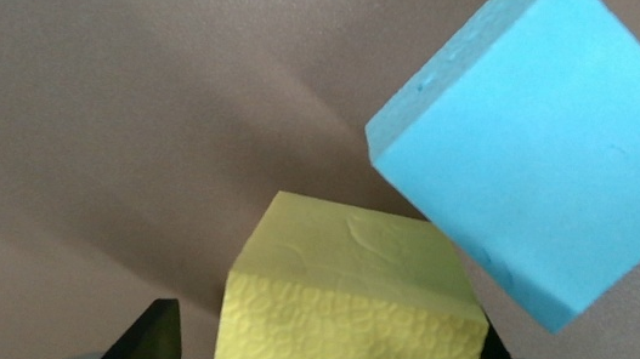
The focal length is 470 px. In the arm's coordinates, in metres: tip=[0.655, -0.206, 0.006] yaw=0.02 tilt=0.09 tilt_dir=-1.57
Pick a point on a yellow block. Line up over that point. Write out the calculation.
Yellow block: at (345, 338)
Going straight down, the gripper lands at: (321, 310)
Gap right in the picture ≈ 0.011 m
Gap up in the picture ≈ 0.029 m (measured parallel to the ground, though from here the point appears below the landing spot)
Picture right, in the arm's axes = (cos(yaw), sin(yaw)) = (cos(0.02), sin(0.02)) = (1.000, 0.020)
Picture up, in the arm's axes = (-sin(yaw), cos(yaw)) = (-0.020, 1.000)
Move = gap right × picture right + gap up × picture up = 0.011 × (1.000, 0.020) + 0.029 × (-0.020, 1.000) = (0.010, 0.029) m
New position = tip + move = (0.655, -0.206) + (0.010, 0.029) = (0.665, -0.177) m
Distance to move = √(0.010² + 0.029²) = 0.031 m
Already lined up (within 0.02 m)? 0.031 ≥ 0.02, so no
